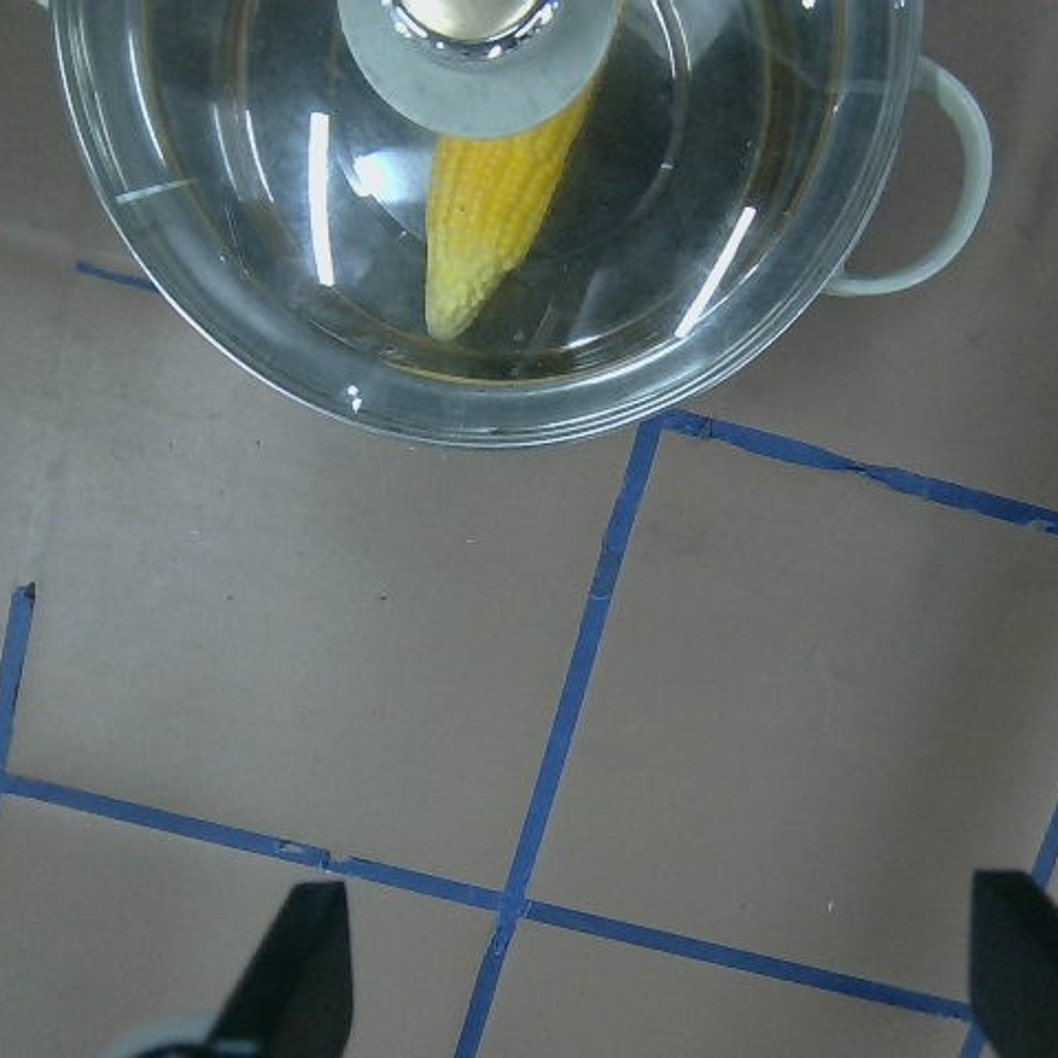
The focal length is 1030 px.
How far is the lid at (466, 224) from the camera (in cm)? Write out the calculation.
Real size ≈ 25.3 cm
Edges: (115, 224), (973, 224)
Apparent size = 973 - 115 = 858 px
Depth = focal length × real size / apparent size = 1030 × 25.3 / 858 = 30.4 cm
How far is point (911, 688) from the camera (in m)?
0.464
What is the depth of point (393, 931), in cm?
48.3
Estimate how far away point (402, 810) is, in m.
0.472
